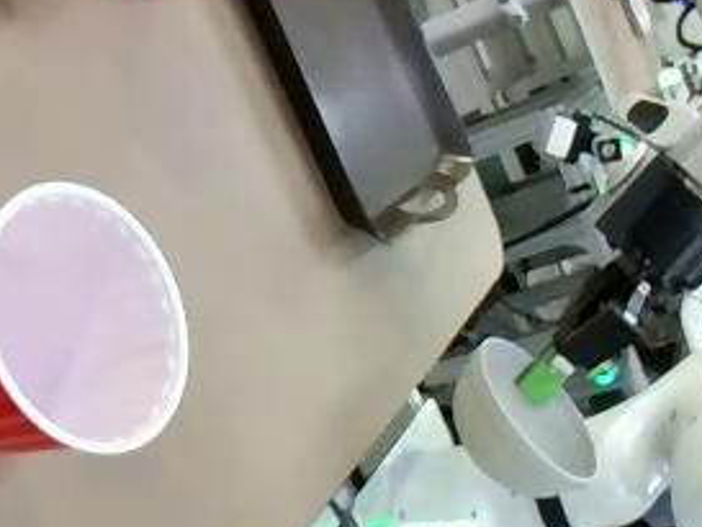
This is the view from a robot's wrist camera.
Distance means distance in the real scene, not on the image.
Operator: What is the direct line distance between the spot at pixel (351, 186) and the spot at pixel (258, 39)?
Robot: 13.6 centimetres.
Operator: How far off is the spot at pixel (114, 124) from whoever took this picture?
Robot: 54.6 centimetres.
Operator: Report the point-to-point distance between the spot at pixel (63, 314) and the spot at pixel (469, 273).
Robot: 64.2 centimetres.
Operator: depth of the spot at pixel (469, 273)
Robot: 95.4 centimetres.
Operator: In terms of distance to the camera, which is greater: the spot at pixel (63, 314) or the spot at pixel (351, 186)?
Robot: The spot at pixel (351, 186).
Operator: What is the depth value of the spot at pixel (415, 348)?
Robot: 79.9 centimetres.
